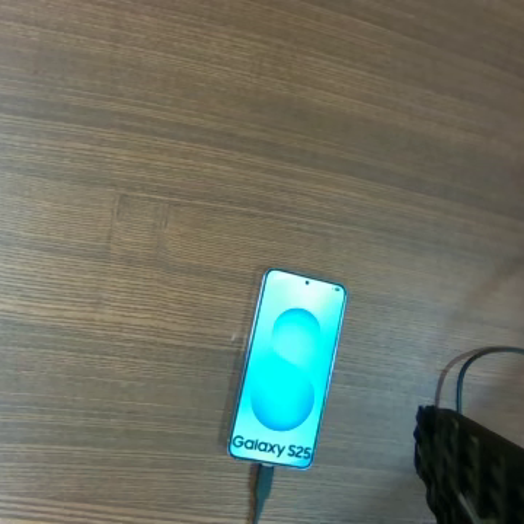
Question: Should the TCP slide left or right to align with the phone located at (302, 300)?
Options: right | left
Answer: right

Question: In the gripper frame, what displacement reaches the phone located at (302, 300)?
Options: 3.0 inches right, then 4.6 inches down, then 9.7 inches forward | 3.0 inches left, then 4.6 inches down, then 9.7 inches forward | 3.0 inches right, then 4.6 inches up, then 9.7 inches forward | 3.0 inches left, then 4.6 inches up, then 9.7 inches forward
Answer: 3.0 inches right, then 4.6 inches down, then 9.7 inches forward

